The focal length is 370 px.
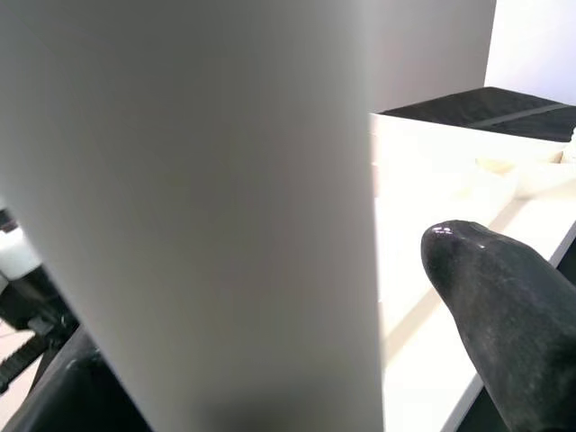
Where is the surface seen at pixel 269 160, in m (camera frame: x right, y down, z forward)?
(-0.003, -0.007, 0.050)

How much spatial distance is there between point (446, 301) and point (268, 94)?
2.52 inches

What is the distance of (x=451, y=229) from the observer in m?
0.088

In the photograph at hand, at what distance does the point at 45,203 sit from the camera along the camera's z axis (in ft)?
0.148

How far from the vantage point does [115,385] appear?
6.1 cm

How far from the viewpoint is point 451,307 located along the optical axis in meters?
0.081

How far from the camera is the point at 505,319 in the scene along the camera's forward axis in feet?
0.207

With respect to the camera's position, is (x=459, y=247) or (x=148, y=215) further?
(x=459, y=247)

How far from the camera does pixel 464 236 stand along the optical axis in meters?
0.082

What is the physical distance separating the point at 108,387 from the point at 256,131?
4.9 centimetres

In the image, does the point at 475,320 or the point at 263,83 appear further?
the point at 475,320

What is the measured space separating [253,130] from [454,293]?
0.057 meters

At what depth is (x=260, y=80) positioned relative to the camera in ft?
0.151

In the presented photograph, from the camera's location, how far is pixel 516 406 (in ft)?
0.201

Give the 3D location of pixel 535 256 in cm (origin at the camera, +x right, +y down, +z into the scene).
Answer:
(4.8, 0.9, 7.0)

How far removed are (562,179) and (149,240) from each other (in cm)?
35.6

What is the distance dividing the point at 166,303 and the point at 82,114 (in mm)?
28

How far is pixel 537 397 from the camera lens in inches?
2.25

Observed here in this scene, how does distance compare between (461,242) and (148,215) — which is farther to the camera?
(461,242)

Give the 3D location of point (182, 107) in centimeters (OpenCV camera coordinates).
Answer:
(-1.4, -1.4, 4.7)

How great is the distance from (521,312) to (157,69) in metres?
0.068
